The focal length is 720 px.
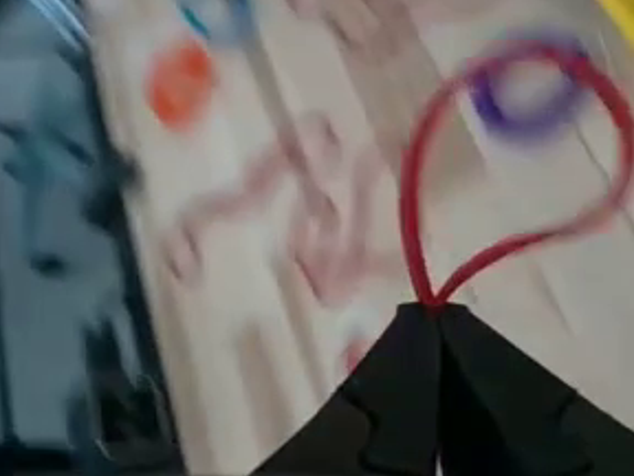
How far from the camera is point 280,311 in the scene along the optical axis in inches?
15.38

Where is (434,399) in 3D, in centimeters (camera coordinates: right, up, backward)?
(1.2, -1.7, -7.4)

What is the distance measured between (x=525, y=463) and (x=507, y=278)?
259 mm

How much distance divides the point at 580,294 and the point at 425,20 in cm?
16.5

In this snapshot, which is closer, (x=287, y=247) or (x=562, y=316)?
(x=562, y=316)

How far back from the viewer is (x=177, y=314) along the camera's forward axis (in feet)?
1.447

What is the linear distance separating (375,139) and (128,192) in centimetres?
20.1

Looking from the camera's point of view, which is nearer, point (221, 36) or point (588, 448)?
point (588, 448)

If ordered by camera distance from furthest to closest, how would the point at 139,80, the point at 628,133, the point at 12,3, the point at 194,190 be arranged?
1. the point at 12,3
2. the point at 139,80
3. the point at 194,190
4. the point at 628,133

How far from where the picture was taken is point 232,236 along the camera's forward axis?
425 mm

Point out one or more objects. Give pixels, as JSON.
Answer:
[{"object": "red rubber band", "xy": [509, 172]}]

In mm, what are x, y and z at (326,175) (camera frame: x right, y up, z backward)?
(6, 34, -387)

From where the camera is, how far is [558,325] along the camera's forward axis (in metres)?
0.293

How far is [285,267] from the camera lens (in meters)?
0.394

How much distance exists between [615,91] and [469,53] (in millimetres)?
77

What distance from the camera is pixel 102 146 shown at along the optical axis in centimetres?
52.4

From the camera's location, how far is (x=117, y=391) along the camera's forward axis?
0.406 metres

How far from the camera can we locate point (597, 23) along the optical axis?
30.6cm
